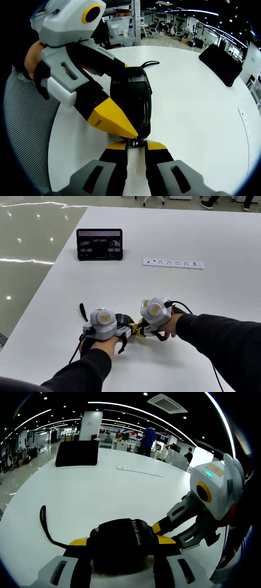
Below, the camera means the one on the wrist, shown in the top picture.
| deeper object, point (138, 32) vs the tape measure at (132, 95) | point (138, 32) |
| farther from lens, point (102, 108) or point (147, 41) | point (147, 41) |
| range to point (107, 110) | 6.8 cm |
| distance between the tape measure at (132, 95) and point (205, 111) | 17.7 cm |
| point-to-point distance point (115, 121)–point (147, 120) | 3.6 cm |
| 3D dist point (102, 108) to point (138, 32) | 93.0 cm |
| dist point (107, 110) to point (147, 41) | 369.3 cm |
| point (147, 120) distance from lens | 8.9 cm |
